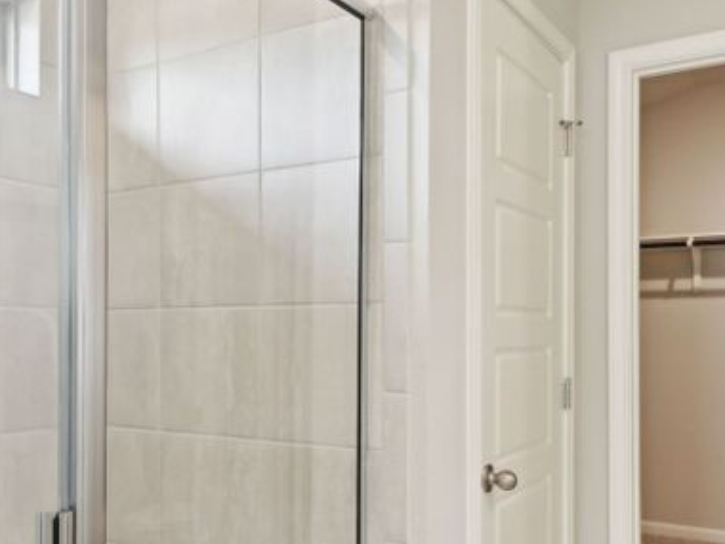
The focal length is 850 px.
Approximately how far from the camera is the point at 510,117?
7.24 feet

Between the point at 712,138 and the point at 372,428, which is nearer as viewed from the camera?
the point at 372,428

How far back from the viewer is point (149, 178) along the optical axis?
1.37 meters

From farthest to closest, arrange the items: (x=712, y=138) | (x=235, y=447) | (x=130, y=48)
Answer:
(x=712, y=138) → (x=235, y=447) → (x=130, y=48)

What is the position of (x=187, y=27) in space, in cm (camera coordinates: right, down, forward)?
(-31, -43, 150)

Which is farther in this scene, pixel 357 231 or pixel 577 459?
pixel 577 459

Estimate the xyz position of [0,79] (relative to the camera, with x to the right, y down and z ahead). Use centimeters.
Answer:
(-60, -32, 137)

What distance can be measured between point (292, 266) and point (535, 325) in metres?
0.89

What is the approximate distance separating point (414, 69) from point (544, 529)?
4.34ft

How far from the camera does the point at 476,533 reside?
1892 millimetres

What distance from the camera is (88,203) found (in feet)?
3.85

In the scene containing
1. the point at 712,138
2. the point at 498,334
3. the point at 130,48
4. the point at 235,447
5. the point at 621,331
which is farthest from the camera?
the point at 712,138

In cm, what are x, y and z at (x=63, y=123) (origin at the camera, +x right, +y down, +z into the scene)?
(-43, -21, 117)

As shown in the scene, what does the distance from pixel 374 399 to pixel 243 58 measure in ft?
2.37

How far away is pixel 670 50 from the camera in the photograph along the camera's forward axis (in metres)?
2.67

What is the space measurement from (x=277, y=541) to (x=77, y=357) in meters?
0.68

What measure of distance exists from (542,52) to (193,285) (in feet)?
4.53

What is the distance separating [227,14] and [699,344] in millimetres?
4318

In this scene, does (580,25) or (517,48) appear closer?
(517,48)

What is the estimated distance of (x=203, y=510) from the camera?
1.49m

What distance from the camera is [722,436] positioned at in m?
5.15

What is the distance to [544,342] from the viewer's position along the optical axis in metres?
2.42

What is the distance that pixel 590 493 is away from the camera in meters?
2.66
